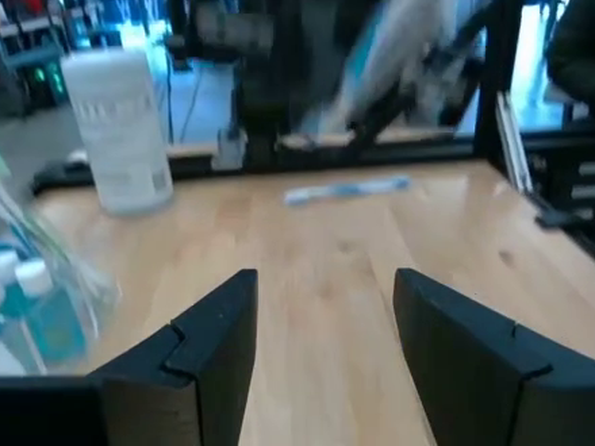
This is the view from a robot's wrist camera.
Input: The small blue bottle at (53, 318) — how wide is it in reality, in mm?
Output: 40 mm
